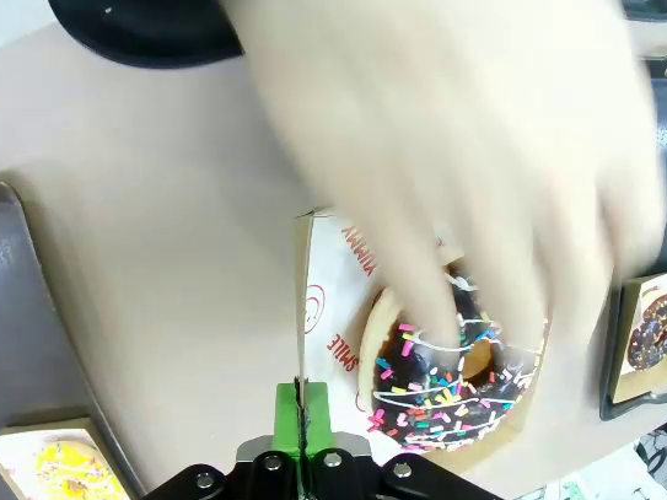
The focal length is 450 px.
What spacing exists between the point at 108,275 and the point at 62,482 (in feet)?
0.689

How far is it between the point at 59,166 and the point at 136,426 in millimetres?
237

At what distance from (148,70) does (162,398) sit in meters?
0.267

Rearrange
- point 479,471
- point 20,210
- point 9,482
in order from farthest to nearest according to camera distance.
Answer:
point 479,471 > point 9,482 > point 20,210

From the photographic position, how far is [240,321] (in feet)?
1.124

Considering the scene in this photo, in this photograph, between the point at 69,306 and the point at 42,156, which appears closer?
the point at 42,156

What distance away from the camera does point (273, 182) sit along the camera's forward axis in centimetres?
31.7

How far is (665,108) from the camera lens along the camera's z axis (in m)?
0.347

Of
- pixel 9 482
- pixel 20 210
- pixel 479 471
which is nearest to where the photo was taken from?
pixel 20 210

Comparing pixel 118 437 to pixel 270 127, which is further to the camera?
pixel 118 437

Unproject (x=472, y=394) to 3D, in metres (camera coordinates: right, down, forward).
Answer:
(0.058, 0.060, 0.173)

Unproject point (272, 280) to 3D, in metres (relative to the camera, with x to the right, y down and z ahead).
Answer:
(-0.047, 0.023, 0.337)

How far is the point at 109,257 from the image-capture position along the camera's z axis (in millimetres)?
311

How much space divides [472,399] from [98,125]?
0.297m

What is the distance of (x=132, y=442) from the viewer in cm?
35.9

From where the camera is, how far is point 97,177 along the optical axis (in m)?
0.294

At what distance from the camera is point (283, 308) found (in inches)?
13.61

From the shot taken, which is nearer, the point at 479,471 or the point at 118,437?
the point at 118,437

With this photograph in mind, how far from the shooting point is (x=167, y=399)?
35.2cm

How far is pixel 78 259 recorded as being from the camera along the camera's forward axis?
1.008ft

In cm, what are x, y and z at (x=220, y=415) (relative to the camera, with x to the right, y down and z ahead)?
(-9.9, 14.6, 36.4)

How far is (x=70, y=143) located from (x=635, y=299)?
50.7cm

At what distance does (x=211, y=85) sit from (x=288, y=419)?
0.812 ft
